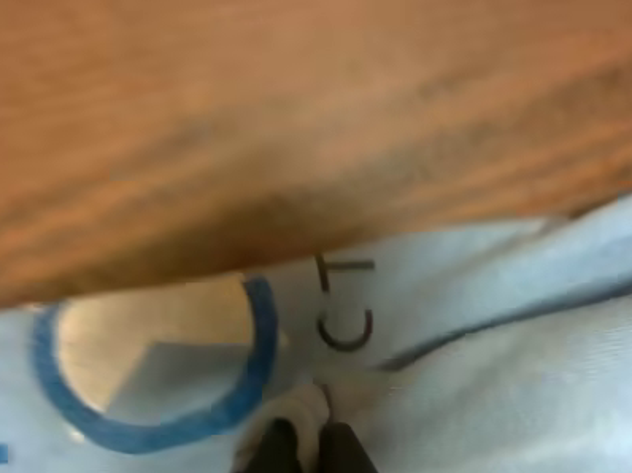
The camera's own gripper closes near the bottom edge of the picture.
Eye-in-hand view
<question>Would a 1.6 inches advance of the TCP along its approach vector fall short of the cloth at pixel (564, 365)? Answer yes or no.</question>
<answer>no</answer>
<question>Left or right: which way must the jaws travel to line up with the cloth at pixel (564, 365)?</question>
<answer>right</answer>
